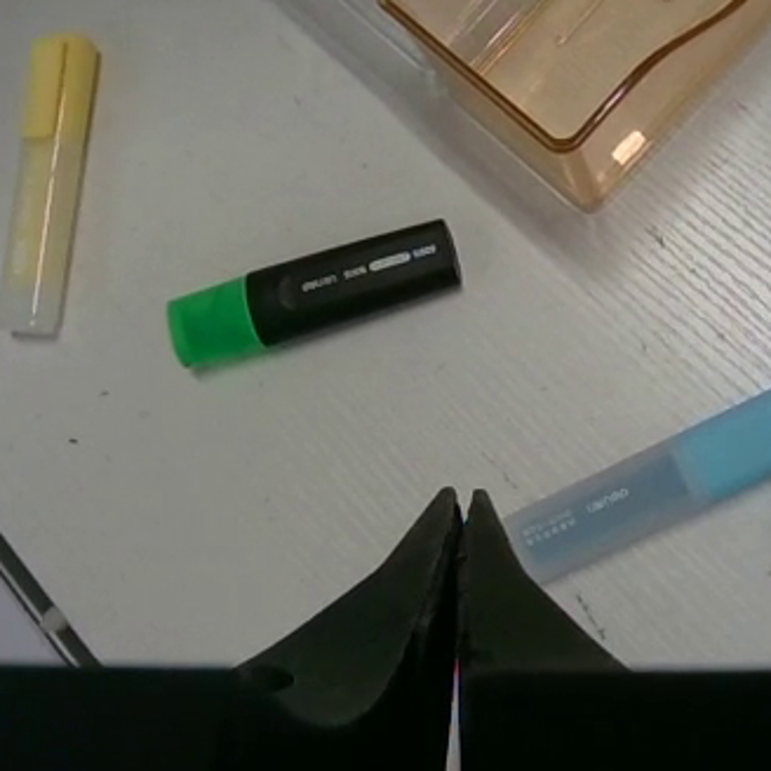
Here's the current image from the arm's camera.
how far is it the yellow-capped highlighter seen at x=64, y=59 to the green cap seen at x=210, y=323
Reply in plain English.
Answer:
approx 12.6 cm
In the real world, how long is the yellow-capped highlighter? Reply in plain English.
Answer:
I'd say 11.6 cm.
